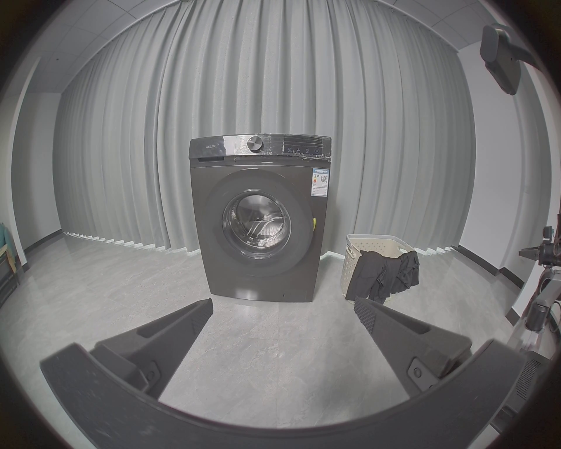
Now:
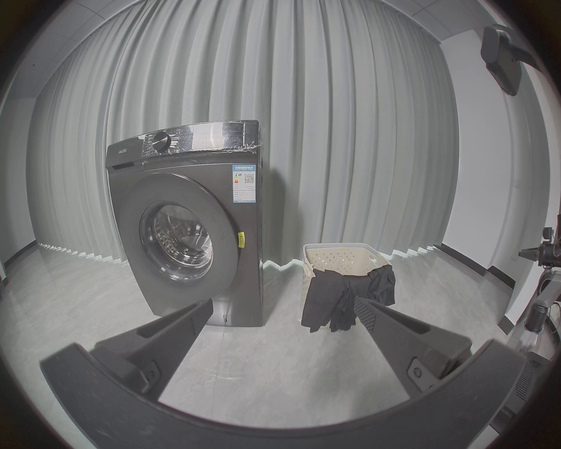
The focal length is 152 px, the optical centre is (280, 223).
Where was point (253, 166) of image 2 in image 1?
[327, 170]
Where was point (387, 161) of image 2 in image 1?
[412, 167]
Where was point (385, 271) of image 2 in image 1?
[412, 255]
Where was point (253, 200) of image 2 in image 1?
[325, 195]
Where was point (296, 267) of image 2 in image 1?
[331, 258]
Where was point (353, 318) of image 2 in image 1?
[389, 291]
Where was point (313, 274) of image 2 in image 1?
[360, 254]
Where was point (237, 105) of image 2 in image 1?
[287, 113]
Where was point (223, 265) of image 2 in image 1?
[297, 243]
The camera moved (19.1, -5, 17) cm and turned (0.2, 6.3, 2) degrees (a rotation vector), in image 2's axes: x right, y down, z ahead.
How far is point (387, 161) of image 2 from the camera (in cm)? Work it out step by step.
Match in image 1: (412, 167)
Lens distortion: too large to triangulate
Depth by eye ≈ 97.4 cm
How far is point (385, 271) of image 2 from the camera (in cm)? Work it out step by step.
Match in image 1: (412, 255)
Lens distortion: too large to triangulate
Depth by eye ≈ 52.0 cm
